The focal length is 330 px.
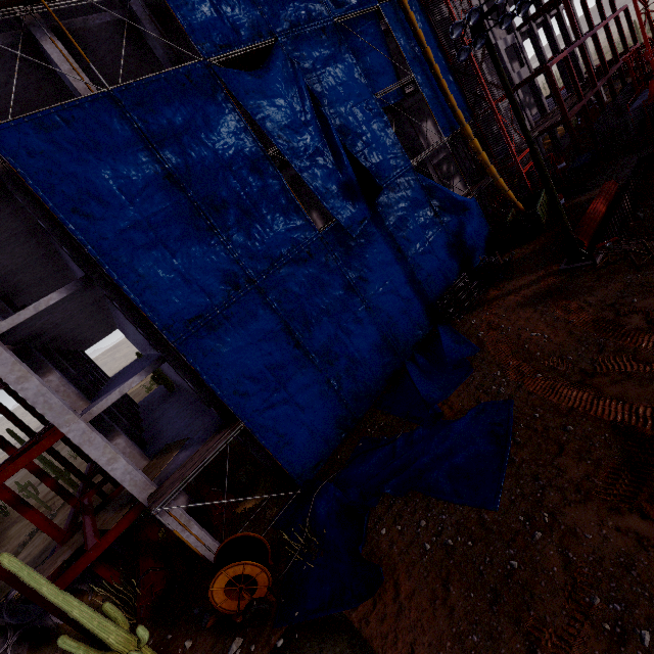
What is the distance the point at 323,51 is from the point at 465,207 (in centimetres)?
1156

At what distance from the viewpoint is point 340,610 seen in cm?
879

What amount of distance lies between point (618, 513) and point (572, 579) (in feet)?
5.83

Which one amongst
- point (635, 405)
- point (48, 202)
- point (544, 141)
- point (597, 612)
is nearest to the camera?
point (597, 612)

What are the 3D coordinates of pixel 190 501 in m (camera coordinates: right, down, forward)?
(-6.97, 8.91, 16.72)

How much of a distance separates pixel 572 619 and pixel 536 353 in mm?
8305

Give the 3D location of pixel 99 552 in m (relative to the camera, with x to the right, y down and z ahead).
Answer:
(-8.06, 7.99, 11.59)

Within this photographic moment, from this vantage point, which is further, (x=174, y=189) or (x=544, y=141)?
(x=544, y=141)

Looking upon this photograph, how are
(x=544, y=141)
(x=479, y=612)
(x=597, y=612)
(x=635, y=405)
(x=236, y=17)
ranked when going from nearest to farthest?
(x=597, y=612)
(x=479, y=612)
(x=635, y=405)
(x=236, y=17)
(x=544, y=141)

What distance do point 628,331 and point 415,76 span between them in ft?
59.1

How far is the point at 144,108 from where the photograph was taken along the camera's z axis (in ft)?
38.4

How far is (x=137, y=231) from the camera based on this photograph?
11.3 meters

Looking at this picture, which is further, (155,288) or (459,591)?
(155,288)

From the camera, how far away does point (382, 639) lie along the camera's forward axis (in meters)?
7.71

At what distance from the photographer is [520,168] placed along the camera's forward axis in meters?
22.8

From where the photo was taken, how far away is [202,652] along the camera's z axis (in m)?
11.3

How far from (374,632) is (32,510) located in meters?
14.7

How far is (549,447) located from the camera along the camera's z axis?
9.15 metres

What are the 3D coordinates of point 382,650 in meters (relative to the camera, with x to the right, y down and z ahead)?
(1.28, 7.44, 7.52)

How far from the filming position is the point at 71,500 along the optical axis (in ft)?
57.3

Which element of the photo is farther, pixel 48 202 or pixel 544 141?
pixel 544 141

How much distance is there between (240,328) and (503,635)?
1122cm

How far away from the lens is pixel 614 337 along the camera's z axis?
35.3 feet
